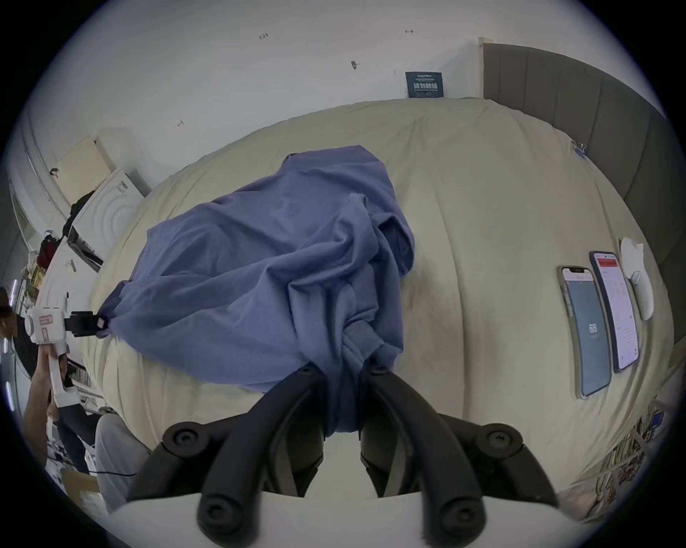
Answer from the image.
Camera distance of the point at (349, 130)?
41.0cm
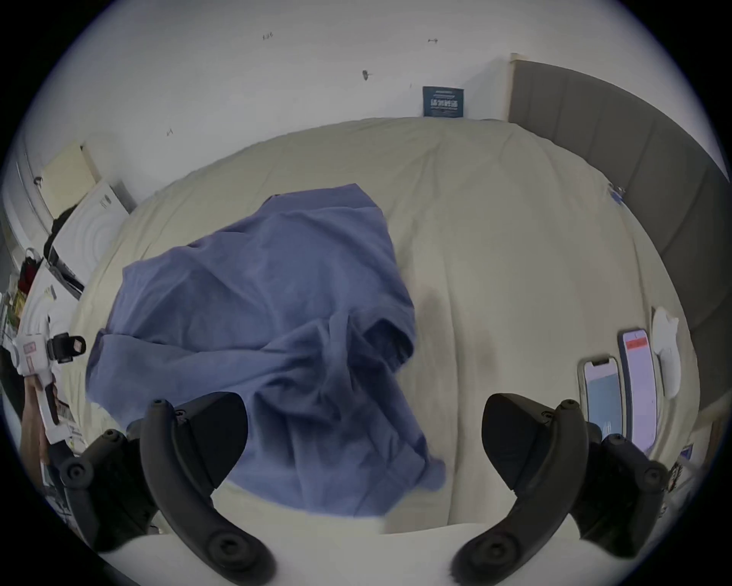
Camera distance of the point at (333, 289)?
22.2cm
